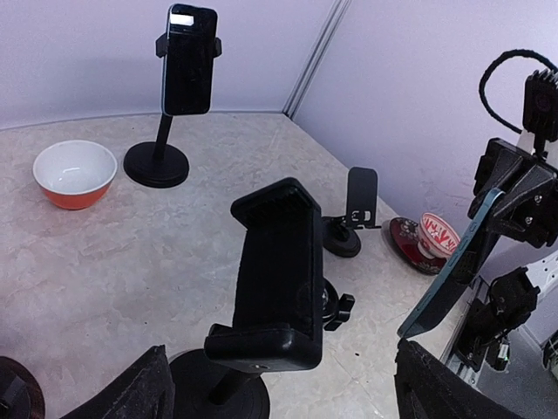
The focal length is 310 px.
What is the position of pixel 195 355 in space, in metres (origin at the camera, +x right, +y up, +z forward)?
(-0.083, -0.144, 0.275)

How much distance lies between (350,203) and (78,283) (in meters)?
0.394

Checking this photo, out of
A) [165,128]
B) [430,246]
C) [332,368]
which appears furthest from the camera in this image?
[430,246]

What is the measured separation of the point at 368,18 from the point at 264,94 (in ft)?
1.208

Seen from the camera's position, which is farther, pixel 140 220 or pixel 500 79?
pixel 500 79

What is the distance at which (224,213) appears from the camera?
18.53 inches

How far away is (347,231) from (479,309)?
0.340m

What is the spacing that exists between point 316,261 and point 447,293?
0.170 meters

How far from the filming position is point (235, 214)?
0.140 meters

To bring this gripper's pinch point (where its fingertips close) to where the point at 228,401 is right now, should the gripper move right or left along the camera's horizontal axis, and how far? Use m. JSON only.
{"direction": "left", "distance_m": 0.050}

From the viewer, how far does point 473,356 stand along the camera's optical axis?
417 mm

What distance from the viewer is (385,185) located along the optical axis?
793mm

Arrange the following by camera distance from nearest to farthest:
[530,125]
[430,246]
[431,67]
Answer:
[530,125] < [430,246] < [431,67]

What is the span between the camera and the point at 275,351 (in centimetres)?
8.7

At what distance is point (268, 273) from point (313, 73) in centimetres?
87.2

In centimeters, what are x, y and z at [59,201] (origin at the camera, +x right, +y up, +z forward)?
(-26.7, 1.0, 30.8)

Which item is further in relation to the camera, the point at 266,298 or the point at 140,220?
the point at 140,220

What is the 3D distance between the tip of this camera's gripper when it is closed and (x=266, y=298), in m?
0.027

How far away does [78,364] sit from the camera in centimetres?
22.4

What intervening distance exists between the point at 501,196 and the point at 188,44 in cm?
36.9

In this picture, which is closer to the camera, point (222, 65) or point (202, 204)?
point (202, 204)

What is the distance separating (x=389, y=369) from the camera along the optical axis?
0.361 metres

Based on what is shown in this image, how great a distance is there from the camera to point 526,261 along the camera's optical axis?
0.565 metres

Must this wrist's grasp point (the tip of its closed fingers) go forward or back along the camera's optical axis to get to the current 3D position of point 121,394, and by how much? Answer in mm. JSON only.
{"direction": "back", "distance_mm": 33}

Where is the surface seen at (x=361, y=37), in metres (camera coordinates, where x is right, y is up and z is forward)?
(0.224, 0.475, 0.738)

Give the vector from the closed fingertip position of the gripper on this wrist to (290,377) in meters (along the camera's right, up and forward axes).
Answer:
(0.011, -0.136, 0.215)

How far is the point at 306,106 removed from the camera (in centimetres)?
92.0
